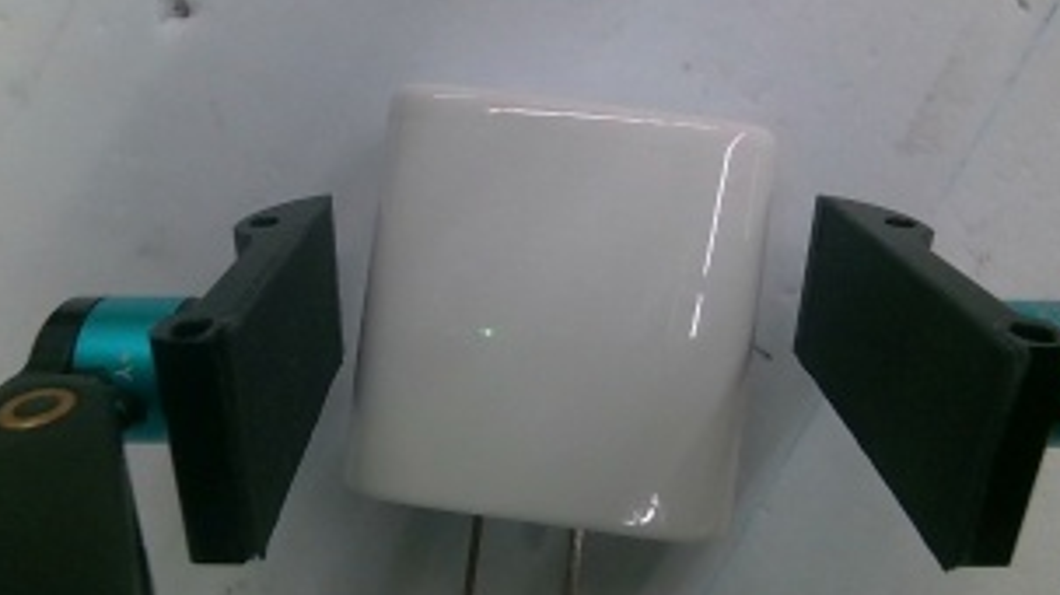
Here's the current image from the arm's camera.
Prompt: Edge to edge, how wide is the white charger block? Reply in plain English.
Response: Looks like 5 centimeters.

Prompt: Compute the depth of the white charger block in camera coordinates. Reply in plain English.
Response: 9 centimeters.

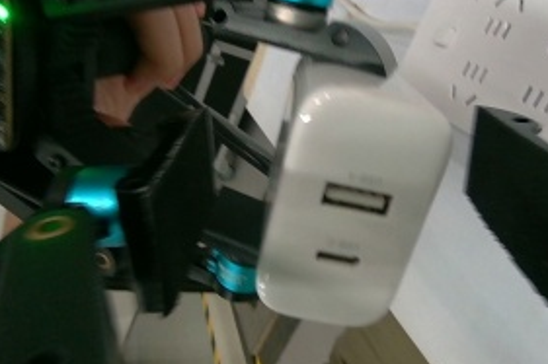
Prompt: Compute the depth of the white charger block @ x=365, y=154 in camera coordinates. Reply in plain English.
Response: 6 centimeters.

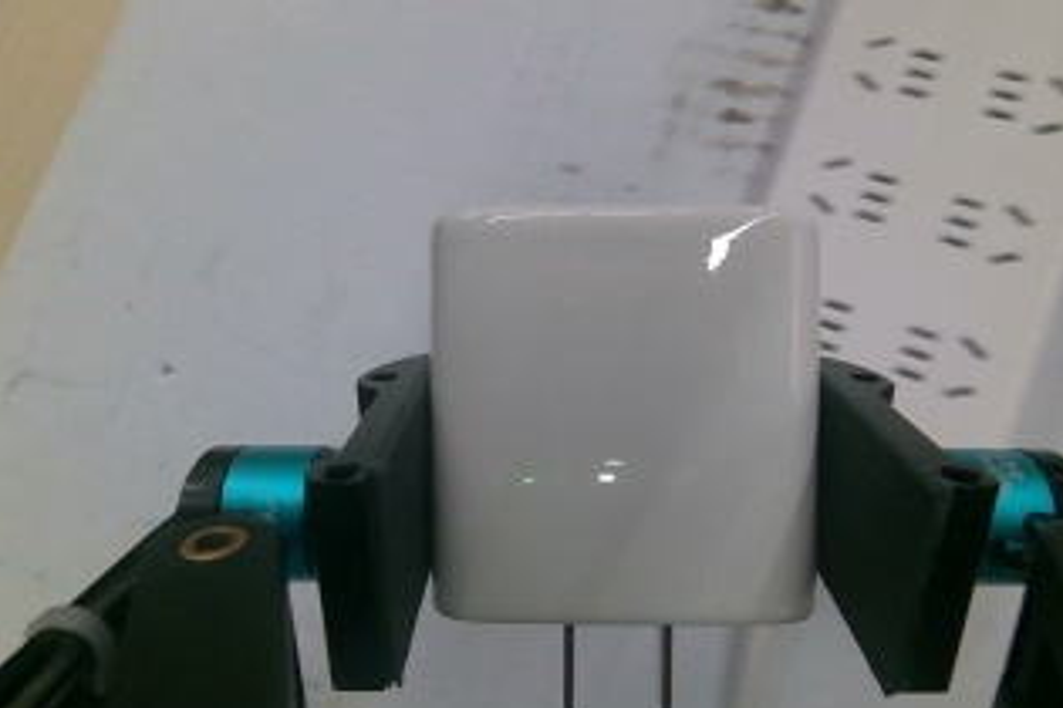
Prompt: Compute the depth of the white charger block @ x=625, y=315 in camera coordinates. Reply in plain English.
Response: 9 centimeters.

